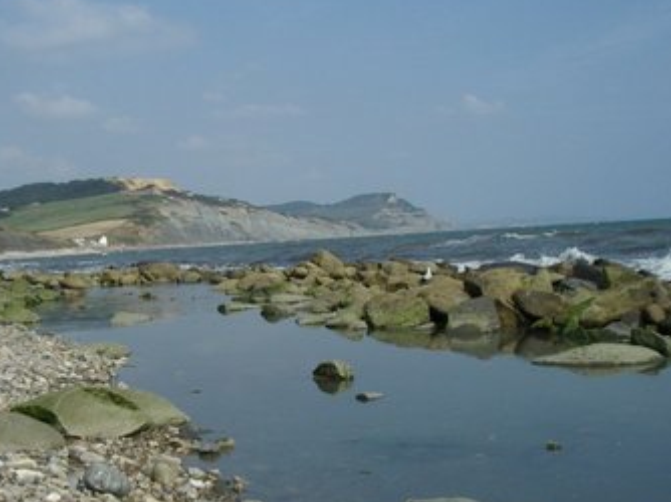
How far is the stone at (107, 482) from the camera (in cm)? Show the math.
Opposite edges: (83, 474), (131, 484)
True size ≈ 38.6 cm
Size in the image = √((131 − 83)² + (484 − 474)²) = 49 px
Focal length ≈ 860 px
Distance = focal length × true size ÷ size in the image = 860 × 38.6 ÷ 49 = 677.5 cm
